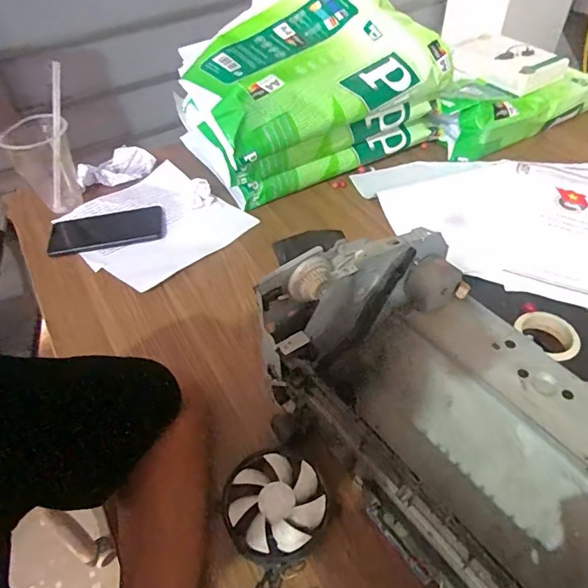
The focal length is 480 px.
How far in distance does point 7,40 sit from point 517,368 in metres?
1.184

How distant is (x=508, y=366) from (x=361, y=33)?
51.5cm

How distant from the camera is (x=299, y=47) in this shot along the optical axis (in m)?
0.670

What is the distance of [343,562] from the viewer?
0.406 metres

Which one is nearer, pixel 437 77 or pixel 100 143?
pixel 437 77

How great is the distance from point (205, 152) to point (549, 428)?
0.643 metres

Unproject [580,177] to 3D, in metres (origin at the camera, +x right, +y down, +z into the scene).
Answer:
(0.440, -0.180, 0.741)

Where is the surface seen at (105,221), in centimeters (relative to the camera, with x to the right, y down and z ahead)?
(-27.4, -10.5, 70.0)

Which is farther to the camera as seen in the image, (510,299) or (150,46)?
(150,46)

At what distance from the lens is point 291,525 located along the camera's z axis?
1.335 feet

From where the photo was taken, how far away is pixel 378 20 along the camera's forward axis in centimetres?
69.4

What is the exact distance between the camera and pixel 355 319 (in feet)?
1.410

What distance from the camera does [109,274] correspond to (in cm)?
63.7

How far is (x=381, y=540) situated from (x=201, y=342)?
28.2cm

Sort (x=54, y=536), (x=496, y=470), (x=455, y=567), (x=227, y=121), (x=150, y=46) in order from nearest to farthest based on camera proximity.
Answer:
(x=455, y=567) → (x=496, y=470) → (x=227, y=121) → (x=54, y=536) → (x=150, y=46)

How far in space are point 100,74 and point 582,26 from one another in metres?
1.572

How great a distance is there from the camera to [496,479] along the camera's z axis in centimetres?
39.3

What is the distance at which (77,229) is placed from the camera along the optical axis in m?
0.694

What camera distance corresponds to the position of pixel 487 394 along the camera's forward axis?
0.419 meters

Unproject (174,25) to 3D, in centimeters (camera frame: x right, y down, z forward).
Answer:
(-29.7, -67.0, 120.6)

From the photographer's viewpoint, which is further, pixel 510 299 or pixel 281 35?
pixel 281 35

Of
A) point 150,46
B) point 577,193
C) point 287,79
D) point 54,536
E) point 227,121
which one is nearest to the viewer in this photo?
point 227,121

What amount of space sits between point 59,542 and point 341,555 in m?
0.885
